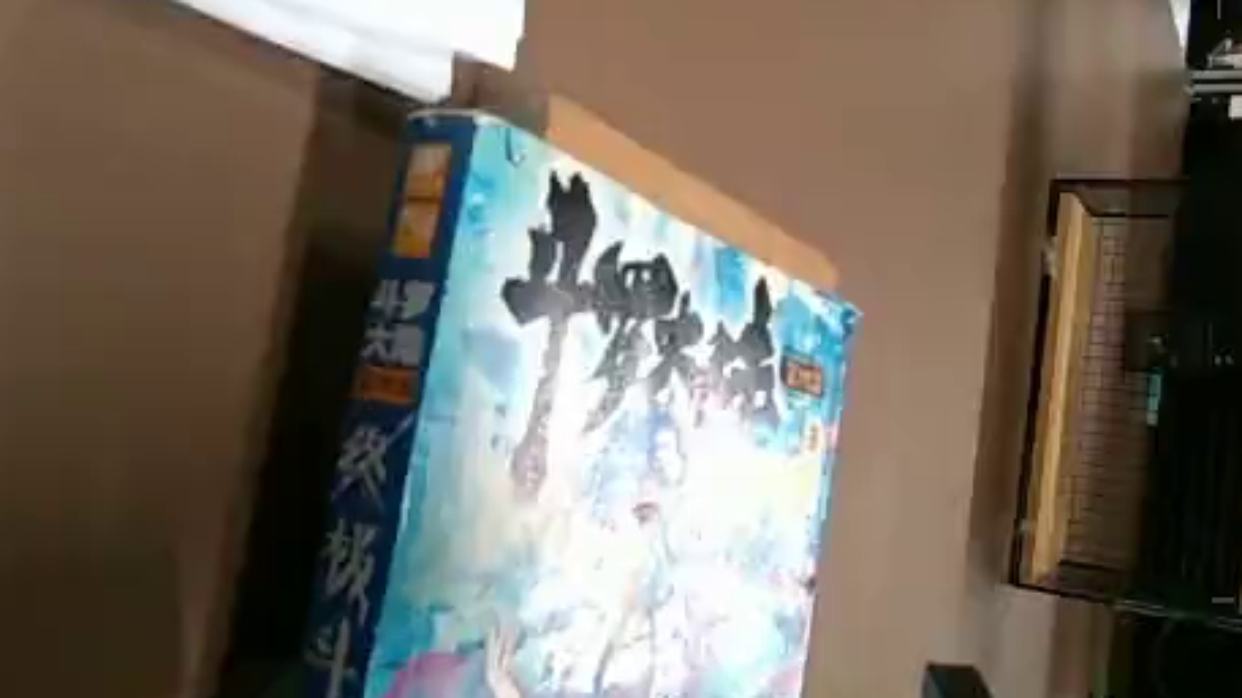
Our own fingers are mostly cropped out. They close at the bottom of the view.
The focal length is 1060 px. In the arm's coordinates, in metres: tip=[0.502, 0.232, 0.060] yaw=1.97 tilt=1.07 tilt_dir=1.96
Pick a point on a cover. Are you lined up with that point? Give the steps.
Cover: pixel (618, 568)
Spot straight below the gripper: (492, 646)
Error right in the picture ~ 0.035 m
Error up in the picture ~ 0.003 m
Picture right, in the arm's axes = (cos(yaw), sin(yaw)) = (cos(1.97), sin(1.97)) = (-0.389, 0.921)
Picture up, in the arm's axes = (-sin(yaw), cos(yaw)) = (-0.921, -0.389)
Move = error right * picture right + error up * picture up = 0.035 * (-0.389, 0.921) + 0.003 * (-0.921, -0.389) = (-0.016, 0.031) m
New position = tip + move = (0.502, 0.232) + (-0.016, 0.031) = (0.486, 0.263) m
Distance to move = sqrt((-0.016)**2 + 0.031**2) = 0.035 m
Lined up (within 0.02 m)? 0.035 >= 0.02, so no
